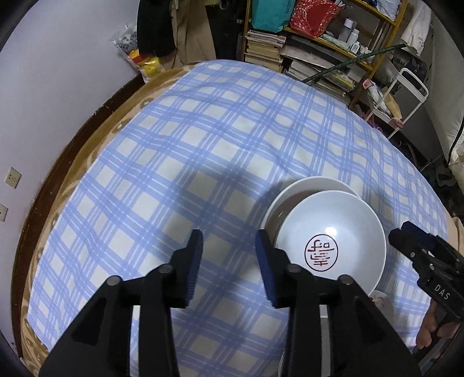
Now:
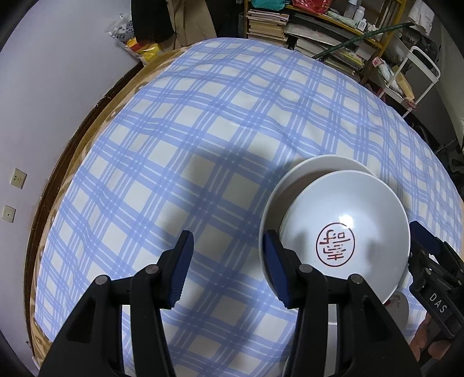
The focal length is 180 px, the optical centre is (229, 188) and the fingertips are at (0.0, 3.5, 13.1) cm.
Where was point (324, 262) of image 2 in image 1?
[311, 267]
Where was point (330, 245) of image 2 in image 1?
[317, 252]
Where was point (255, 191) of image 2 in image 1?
[251, 205]
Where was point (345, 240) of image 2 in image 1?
[329, 249]
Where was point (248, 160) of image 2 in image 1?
[247, 178]
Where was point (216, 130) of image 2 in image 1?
[218, 150]
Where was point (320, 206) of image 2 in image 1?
[307, 218]
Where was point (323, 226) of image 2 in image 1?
[311, 237]
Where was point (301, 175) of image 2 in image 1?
[292, 194]
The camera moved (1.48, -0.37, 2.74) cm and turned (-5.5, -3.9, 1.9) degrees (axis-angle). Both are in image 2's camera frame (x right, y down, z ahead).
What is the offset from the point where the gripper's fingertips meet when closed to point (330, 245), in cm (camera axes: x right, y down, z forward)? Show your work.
Same point in image 1: (317, 252)
Lens distortion: significant, but it mostly cancels in the depth
Corrected for the turn = (317, 252) rotated by (5.5, 3.9, -1.9) degrees = (332, 232)
Parallax in y = 232 - 245 = -13 px
Pixels from centre = 232 - 188 = 44 px
Depth = (focal length * move down - pixels from centre * move ahead) / parallax = (180 * (-0.37) - 44 * 2.74) / (-13) = (-66.6 - 120.56) / (-13) = -187.16 / (-13) = 14.4 cm
Right of the camera ≈ 9.5 cm
Down from the camera ≈ 5.4 cm
From the fingertips = (right, down, depth) - fingertips = (9.5, 5.4, 14.4) - (0.0, 3.5, 13.1) = (9.5, 1.9, 1.3) cm
Between the fingers? no
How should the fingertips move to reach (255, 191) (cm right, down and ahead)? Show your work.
Same point in image 1: (251, 205)
Lens distortion: small
Corrected for the turn = (251, 205) rotated by (5.5, 3.9, -1.9) degrees = (264, 187)
Parallax in x = 264 - 255 = 9 px, too small to triangulate
Depth by eye ≈ 17.8 cm
Right of the camera = (x - centre x) * depth / focal length = (255 - 229) * 17.8 / 180 = 2.6 cm
Down from the camera = (y - centre y) * depth / focal length = (191 - 188) * 17.8 / 180 = 0.3 cm
From the fingertips = (right, down, depth) - fingertips = (2.6, 0.3, 17.8) - (0.0, 3.5, 13.1) = (2.6, -3.2, 4.7) cm
Between the fingers? no
